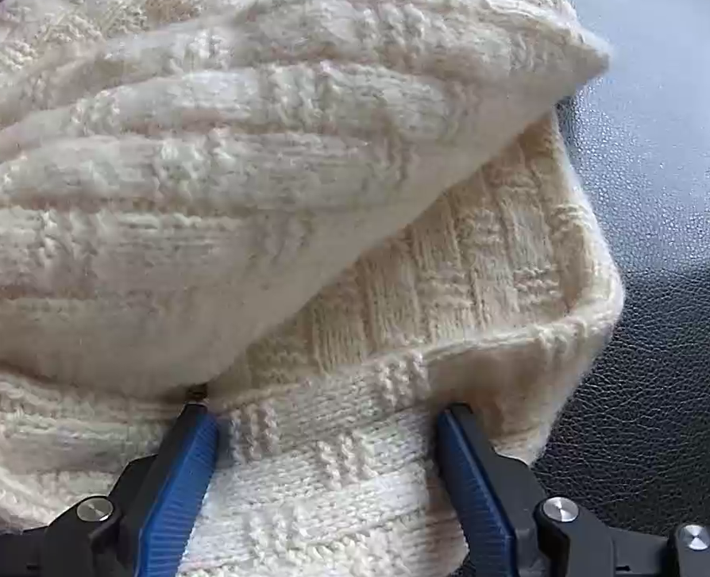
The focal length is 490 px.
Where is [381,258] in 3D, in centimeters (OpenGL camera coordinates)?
(0.7, 0.8, -13.4)

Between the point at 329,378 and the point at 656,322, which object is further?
the point at 656,322

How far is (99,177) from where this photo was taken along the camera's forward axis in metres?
0.103

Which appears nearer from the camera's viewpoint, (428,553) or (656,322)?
(428,553)

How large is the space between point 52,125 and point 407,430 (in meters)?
0.127

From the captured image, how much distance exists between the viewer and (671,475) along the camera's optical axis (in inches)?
5.43

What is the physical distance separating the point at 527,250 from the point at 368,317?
5.3 centimetres

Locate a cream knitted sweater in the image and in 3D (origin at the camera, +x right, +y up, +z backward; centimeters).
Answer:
(193,173), at (-3.8, 2.7, -10.8)

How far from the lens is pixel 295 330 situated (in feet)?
0.423

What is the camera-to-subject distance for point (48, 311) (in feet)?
0.332

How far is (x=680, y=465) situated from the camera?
0.139 m

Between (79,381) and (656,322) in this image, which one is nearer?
(79,381)

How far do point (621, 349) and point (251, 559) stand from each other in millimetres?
142

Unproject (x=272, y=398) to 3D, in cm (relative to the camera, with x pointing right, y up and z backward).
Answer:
(-2.1, -2.8, -12.3)

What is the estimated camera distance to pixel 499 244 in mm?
141

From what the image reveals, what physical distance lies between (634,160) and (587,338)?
129 mm

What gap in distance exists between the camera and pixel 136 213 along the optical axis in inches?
4.12

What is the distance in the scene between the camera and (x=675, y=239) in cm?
18.1
